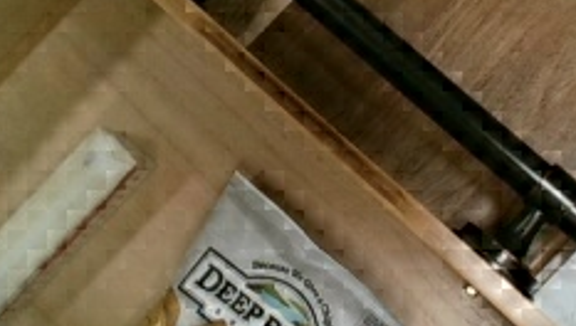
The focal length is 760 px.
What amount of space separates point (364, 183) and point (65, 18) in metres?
0.22

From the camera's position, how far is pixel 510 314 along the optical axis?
0.33 metres

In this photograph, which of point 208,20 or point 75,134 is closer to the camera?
point 208,20

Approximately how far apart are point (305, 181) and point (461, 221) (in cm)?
9.2

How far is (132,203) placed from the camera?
1.472 feet

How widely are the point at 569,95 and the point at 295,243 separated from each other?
17.8 cm

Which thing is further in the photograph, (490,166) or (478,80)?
(478,80)

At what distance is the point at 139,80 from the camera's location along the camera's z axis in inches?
17.96

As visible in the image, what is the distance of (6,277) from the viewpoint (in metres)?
0.42

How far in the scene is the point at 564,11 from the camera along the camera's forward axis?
0.43m

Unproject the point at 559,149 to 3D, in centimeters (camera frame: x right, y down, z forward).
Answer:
(15.5, -0.8, 42.3)

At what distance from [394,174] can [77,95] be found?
18.9 centimetres

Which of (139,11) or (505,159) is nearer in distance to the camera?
(505,159)

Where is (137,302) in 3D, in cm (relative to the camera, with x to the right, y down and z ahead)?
(-8.3, 7.8, 44.2)

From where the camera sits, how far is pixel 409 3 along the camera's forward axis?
44.7 cm

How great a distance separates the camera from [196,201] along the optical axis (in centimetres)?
44.2

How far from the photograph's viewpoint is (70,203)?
422 mm

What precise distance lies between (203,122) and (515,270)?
198 mm

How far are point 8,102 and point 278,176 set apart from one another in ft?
0.54

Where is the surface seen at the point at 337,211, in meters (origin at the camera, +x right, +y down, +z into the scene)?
(0.028, 0.027, 0.428)

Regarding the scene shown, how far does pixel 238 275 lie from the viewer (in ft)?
1.34
